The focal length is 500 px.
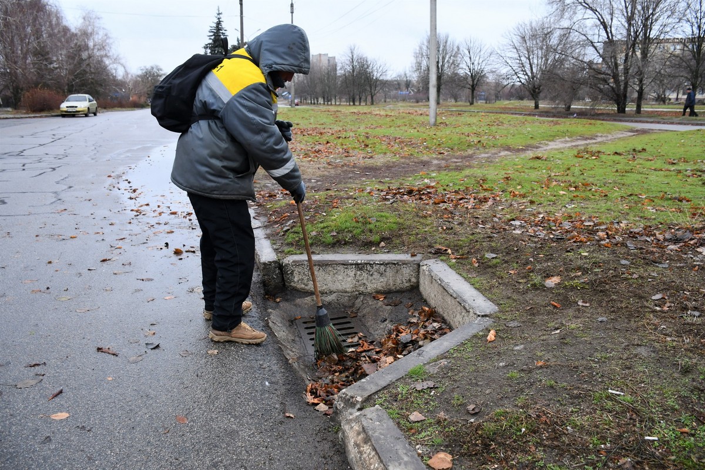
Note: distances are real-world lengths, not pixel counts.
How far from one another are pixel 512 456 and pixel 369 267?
113 inches

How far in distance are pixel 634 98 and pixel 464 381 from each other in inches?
1957

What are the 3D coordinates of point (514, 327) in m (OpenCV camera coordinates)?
(1.13, 0.64, 3.44)

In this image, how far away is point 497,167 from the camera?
9.92 meters

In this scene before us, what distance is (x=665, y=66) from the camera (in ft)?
109

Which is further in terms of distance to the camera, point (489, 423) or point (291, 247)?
point (291, 247)

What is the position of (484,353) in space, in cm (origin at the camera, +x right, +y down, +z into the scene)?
(83, 74, 311)

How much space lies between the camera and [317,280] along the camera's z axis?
5.01 meters

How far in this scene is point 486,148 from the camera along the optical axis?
44.6 feet

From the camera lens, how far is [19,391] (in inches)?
117

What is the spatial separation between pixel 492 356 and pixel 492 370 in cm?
19

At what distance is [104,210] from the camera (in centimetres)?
767

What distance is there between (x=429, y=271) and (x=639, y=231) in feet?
7.77

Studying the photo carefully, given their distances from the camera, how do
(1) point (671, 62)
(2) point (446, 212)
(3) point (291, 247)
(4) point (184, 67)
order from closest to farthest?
(4) point (184, 67) → (3) point (291, 247) → (2) point (446, 212) → (1) point (671, 62)

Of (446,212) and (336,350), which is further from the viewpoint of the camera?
(446,212)

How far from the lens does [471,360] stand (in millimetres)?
3037

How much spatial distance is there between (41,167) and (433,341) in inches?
452

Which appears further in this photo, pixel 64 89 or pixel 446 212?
pixel 64 89

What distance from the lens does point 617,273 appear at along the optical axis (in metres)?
4.04

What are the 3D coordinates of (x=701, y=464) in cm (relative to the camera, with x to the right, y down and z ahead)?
(143, 94, 203)

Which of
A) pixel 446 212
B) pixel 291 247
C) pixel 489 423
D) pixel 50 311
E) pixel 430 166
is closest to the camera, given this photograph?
pixel 489 423

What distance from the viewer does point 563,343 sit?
3098 mm

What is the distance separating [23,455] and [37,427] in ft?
0.76
